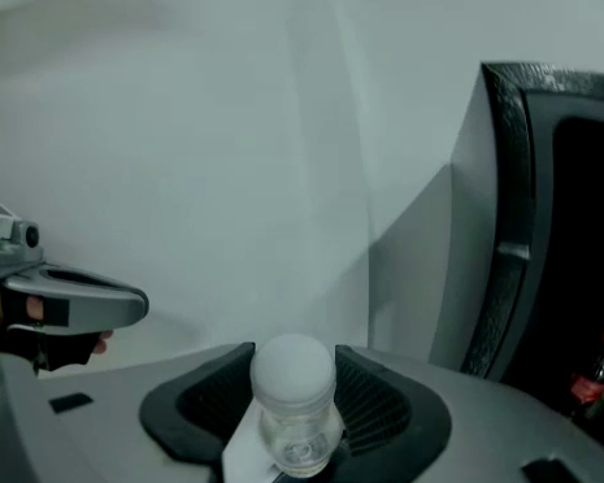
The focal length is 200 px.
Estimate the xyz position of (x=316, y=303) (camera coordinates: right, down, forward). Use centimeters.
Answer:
(4.2, 18.1, 55.7)

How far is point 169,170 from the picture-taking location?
0.249m

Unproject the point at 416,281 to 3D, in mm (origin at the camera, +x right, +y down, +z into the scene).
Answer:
(286, 96, 445)

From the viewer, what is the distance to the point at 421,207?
40.4 cm

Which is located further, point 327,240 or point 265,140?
point 327,240

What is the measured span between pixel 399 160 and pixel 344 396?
46.3cm

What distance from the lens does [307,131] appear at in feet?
1.487

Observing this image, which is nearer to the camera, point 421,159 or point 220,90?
point 220,90

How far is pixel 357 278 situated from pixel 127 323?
0.445m

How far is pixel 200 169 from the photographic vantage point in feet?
0.943

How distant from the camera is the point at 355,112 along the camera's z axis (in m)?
0.379

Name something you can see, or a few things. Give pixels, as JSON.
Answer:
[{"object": "small bottle", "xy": [296, 427]}]

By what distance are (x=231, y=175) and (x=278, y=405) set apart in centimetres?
34.6

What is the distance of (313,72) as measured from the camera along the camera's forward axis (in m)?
0.402

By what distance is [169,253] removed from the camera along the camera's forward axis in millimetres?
257

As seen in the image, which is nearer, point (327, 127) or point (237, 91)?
point (237, 91)

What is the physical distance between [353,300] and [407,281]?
146 millimetres

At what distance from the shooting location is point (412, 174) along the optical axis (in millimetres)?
399
